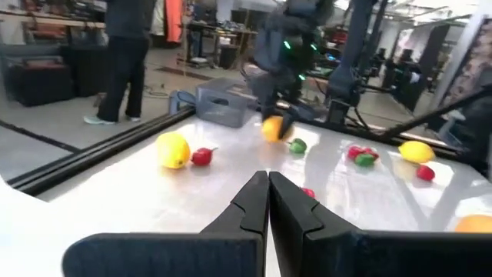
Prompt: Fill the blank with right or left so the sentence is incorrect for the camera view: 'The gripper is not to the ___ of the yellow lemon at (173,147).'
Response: right

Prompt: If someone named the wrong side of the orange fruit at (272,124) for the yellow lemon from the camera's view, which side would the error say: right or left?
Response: right

